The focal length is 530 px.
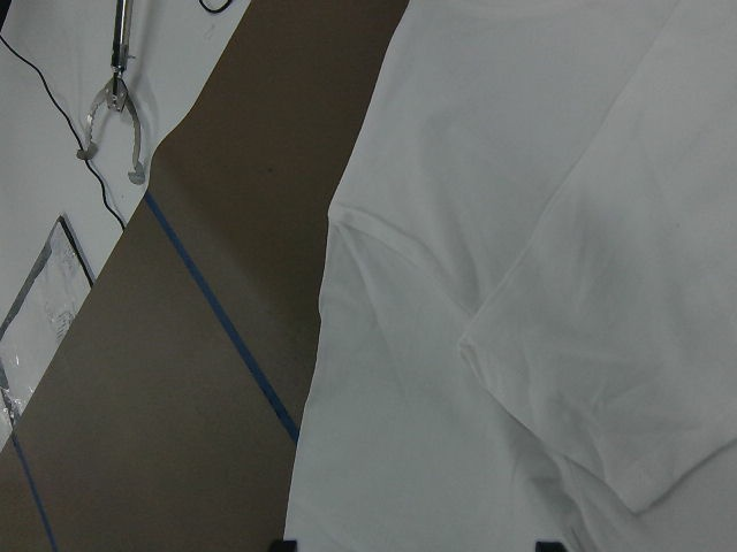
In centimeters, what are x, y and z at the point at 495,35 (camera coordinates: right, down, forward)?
(7.4, -14.1, 31.2)

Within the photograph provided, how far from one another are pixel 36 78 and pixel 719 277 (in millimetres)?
1001

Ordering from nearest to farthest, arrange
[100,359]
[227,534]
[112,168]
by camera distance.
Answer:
[227,534] → [100,359] → [112,168]

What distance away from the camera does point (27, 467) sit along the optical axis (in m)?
0.648

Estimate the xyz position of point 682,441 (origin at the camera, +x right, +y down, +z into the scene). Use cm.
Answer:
(14.9, 8.0, 25.3)

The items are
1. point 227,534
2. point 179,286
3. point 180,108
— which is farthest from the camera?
point 180,108

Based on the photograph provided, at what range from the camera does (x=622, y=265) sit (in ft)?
0.889

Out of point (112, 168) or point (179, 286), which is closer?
point (179, 286)

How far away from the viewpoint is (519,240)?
0.990 feet

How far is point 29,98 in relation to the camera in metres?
0.885

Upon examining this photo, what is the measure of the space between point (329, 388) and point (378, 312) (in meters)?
0.069

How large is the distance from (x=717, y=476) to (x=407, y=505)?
0.176m

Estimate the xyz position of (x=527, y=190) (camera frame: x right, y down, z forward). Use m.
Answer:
(0.089, -0.047, 0.300)

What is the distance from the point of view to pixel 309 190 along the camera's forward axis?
39.4 cm

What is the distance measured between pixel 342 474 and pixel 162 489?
21.7cm

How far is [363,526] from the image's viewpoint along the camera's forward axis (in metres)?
0.361

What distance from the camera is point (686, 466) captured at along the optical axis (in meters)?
0.252

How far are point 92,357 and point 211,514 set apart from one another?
8.91 inches

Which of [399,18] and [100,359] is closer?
[399,18]

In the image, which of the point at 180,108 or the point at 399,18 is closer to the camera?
the point at 399,18

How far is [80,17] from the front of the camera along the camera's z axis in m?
0.792

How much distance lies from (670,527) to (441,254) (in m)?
0.183

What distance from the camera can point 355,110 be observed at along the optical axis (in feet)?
1.218
